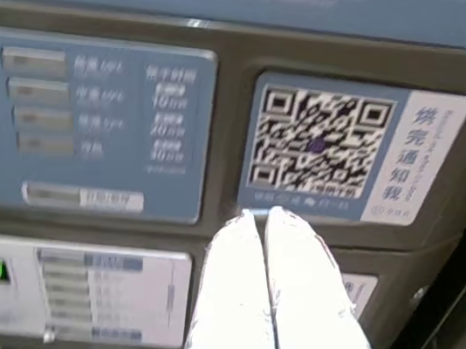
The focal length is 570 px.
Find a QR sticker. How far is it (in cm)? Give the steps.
Location: (319, 126)
Edges: (254, 134), (379, 150)
Apparent span = √((379 − 254)² + (150 − 134)²) = 126 px
Actual span ≈ 6.3 cm
Distance = focal length × actual span ÷ apparent span = 570 × 6.3 ÷ 126 = 28.5 cm
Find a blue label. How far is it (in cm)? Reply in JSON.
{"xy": [67, 129], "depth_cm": 27.1}
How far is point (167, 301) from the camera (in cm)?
37.9
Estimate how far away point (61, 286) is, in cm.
36.8
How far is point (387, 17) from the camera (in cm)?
23.0
